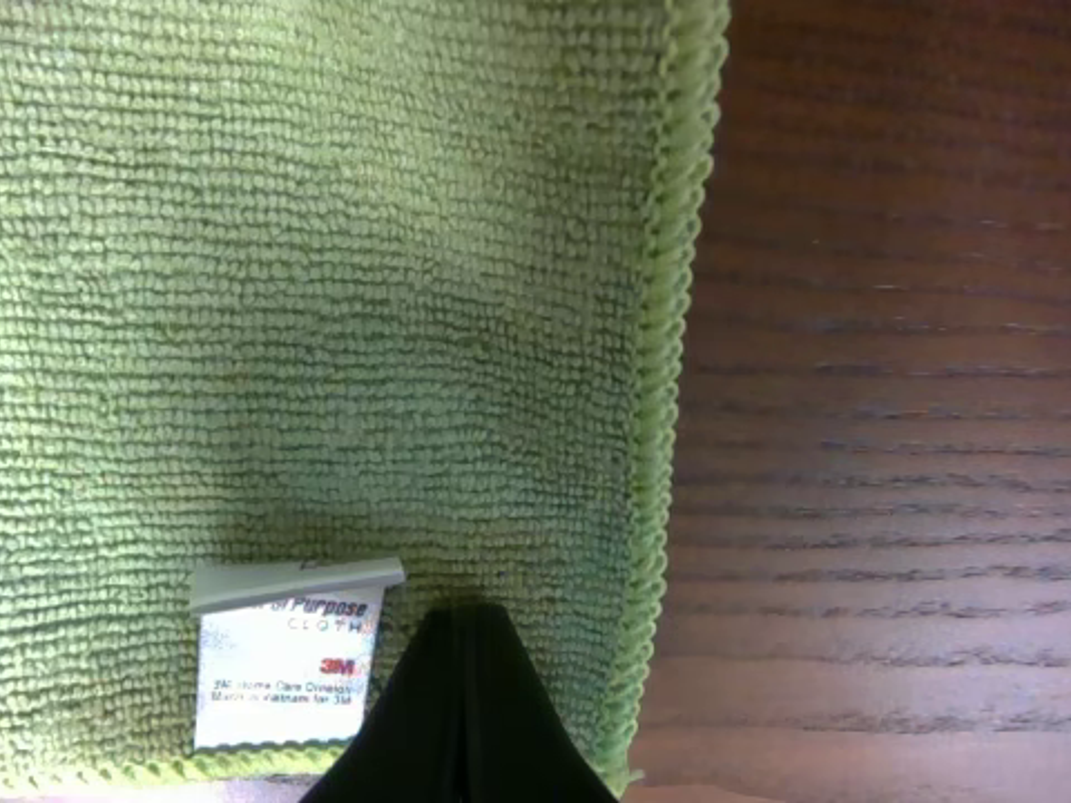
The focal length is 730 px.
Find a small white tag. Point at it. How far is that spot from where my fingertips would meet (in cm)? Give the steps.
Where the fingertips would meet: at (455, 664), depth ~ 9.5 cm
Small white tag: at (288, 650), depth ~ 8.8 cm
Forward = object depth - fingertip depth = 8.8 - 9.5 = -0.7 cm
Right of the fingertips ~ -2.0 cm
Down from the fingertips ~ -0.4 cm
Straight-line distance = sqrt(forward**2 + right**2 + down**2) = sqrt((-0.7)**2 + (-2.0)**2 + (-0.4)**2) = 2.2 cm
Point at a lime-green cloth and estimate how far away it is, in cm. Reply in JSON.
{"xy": [219, 266], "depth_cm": 7.8}
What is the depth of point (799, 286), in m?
0.096
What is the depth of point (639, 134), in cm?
8.0
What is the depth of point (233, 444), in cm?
8.3
